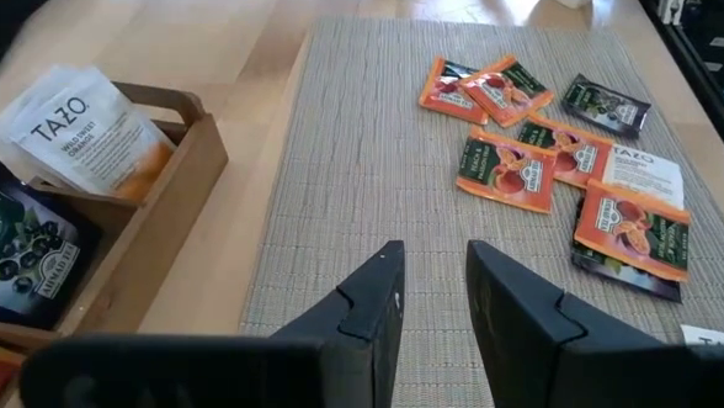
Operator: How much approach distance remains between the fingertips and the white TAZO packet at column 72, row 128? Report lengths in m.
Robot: 0.130 m from the fingertips.
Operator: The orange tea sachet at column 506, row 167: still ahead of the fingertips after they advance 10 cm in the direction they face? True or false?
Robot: true
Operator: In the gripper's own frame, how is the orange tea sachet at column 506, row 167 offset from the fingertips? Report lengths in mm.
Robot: Move 82 mm right, 36 mm down and 207 mm forward.
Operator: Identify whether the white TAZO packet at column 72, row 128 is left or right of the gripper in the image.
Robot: Hmm, left.
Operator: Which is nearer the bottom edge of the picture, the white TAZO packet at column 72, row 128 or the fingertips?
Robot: The fingertips are closer to the bottom edge than the white TAZO packet at column 72, row 128.
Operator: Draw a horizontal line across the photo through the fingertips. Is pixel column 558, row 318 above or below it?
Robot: In the photo, pixel column 558, row 318 is below the fingertips.
